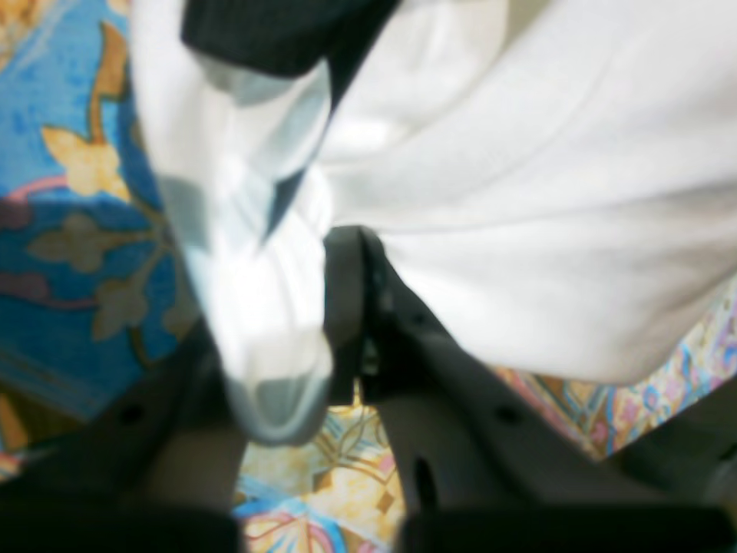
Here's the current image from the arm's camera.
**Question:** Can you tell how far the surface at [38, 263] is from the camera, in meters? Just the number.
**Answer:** 0.08

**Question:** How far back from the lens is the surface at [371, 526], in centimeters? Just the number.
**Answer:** 15

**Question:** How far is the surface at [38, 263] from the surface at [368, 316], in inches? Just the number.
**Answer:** 3

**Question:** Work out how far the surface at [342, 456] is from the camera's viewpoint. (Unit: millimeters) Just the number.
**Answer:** 139

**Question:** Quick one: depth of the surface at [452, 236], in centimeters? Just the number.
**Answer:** 15

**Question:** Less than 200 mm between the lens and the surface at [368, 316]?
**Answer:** yes

